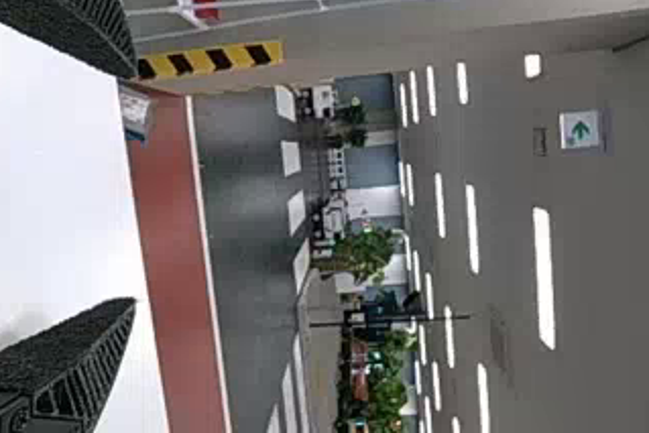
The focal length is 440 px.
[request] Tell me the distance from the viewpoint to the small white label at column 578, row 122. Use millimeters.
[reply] 2789 mm
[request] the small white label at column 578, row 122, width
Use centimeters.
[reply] 22.4 cm
